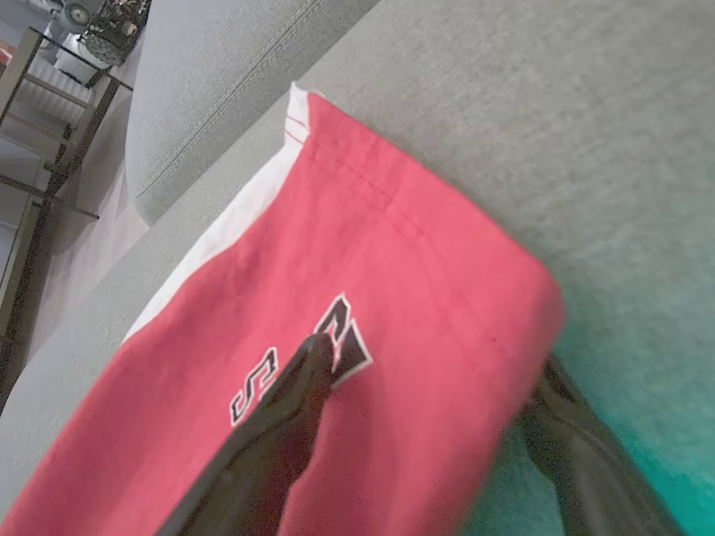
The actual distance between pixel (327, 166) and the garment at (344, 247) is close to 31 millimeters.
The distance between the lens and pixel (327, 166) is 147 millimeters.
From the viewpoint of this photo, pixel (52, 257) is 2344 millimeters away.
